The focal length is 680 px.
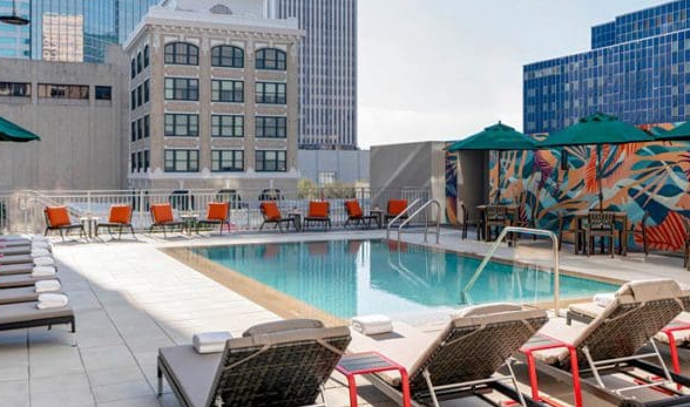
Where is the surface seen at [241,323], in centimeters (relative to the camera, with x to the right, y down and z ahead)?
(-119, 137, 780)

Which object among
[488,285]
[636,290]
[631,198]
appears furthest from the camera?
[631,198]

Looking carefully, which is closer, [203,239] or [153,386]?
[153,386]

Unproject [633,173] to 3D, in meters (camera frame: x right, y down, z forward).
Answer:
(6.10, -0.66, 14.59)

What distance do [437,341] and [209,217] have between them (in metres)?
14.1

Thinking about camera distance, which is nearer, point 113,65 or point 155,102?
point 155,102

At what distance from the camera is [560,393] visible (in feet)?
17.6

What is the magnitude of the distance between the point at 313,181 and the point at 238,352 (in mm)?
60359

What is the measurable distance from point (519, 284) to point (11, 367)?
799 cm

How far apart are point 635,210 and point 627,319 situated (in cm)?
1055

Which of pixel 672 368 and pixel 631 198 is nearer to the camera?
pixel 672 368

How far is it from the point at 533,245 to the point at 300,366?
12.8m

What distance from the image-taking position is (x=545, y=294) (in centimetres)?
1023

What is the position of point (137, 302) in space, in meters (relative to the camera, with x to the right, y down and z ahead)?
(-2.73, 1.29, 8.90)

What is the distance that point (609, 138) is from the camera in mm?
13040

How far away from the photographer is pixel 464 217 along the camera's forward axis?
1771 cm

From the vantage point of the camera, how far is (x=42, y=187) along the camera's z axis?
50419 millimetres

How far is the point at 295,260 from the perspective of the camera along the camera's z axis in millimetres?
13956

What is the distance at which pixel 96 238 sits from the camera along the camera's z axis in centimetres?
1654

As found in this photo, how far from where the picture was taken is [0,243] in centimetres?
1140

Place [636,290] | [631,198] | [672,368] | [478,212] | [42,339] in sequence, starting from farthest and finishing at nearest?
[478,212]
[631,198]
[42,339]
[672,368]
[636,290]

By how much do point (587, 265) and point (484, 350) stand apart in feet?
29.0

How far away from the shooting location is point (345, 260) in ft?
46.5
